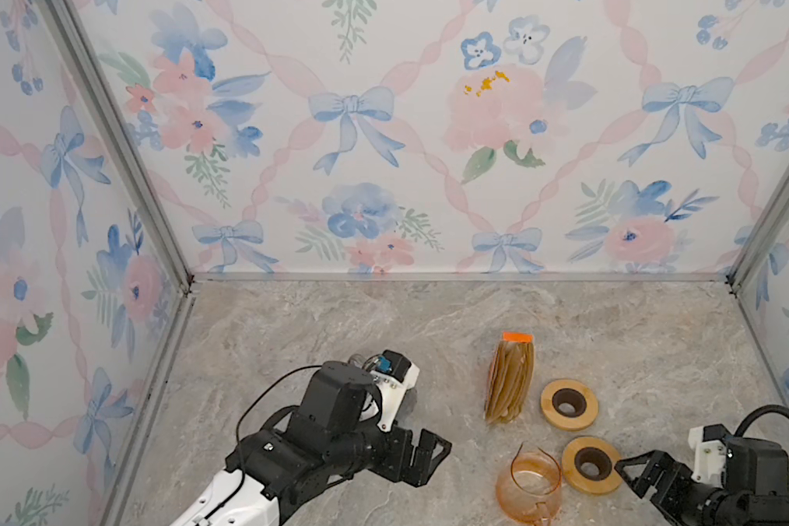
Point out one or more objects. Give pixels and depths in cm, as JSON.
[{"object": "orange glass carafe", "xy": [524, 496], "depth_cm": 95.2}]
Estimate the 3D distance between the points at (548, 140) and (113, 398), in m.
0.896
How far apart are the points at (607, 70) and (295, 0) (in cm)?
50.4
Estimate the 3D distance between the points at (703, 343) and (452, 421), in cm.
53.4
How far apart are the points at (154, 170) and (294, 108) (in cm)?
30.5
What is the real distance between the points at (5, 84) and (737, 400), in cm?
125.4
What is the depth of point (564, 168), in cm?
109.1
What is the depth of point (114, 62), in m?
0.929
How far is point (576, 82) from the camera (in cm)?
96.5
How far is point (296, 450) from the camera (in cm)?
57.4
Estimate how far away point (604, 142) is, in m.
1.051
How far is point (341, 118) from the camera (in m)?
1.015
